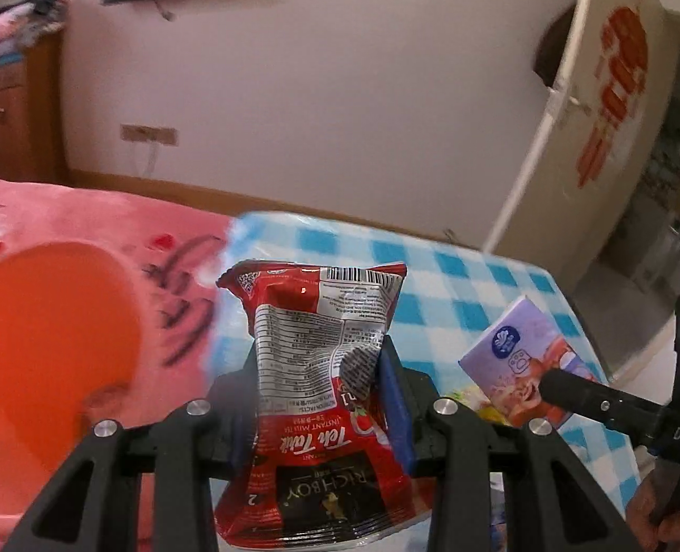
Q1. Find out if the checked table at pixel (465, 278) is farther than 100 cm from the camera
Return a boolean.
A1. False

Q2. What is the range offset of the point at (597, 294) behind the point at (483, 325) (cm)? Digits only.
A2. 162.2

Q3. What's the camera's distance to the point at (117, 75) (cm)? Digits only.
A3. 109.0

